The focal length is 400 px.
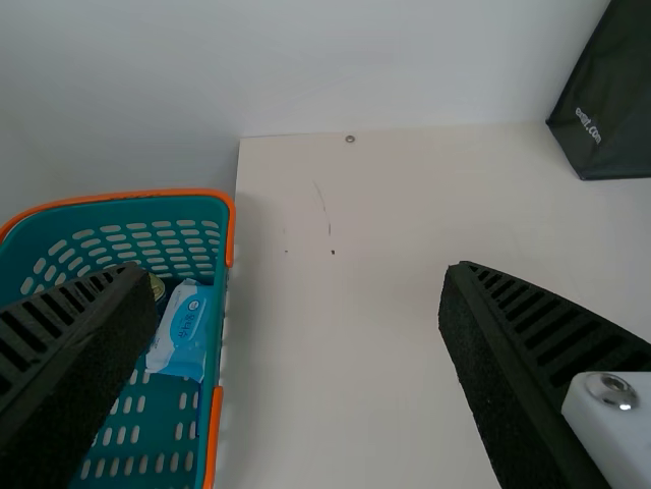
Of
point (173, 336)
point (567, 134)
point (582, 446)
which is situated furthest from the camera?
point (567, 134)

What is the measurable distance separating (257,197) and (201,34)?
8.30 inches

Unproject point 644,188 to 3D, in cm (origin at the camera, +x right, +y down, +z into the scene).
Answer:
(43.8, -6.7, 53.9)

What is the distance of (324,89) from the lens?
0.553m

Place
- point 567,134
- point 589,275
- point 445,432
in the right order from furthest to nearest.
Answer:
point 567,134 → point 589,275 → point 445,432

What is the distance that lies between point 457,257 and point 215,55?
395mm

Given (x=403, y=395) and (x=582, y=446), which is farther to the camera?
(x=403, y=395)

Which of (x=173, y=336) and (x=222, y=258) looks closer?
(x=222, y=258)

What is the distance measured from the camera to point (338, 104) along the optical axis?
574 millimetres

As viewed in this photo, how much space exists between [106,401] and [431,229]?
45.9 cm

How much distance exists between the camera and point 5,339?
7.8cm

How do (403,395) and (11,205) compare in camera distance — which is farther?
(11,205)

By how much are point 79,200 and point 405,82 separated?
454 mm

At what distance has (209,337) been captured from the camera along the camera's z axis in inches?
14.62

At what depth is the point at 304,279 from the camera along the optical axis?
46.8cm

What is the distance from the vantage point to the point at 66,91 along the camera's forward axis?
526mm

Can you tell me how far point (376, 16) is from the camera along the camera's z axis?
0.479 m

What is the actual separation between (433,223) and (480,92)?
0.723ft

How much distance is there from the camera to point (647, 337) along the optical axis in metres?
0.424

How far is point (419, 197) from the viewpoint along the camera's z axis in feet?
1.758

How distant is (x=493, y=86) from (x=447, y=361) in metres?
0.396

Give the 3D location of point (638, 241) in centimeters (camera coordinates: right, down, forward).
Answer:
(39.1, 0.5, 49.0)

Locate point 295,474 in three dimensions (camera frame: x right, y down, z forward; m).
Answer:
(-0.027, 0.213, 0.356)
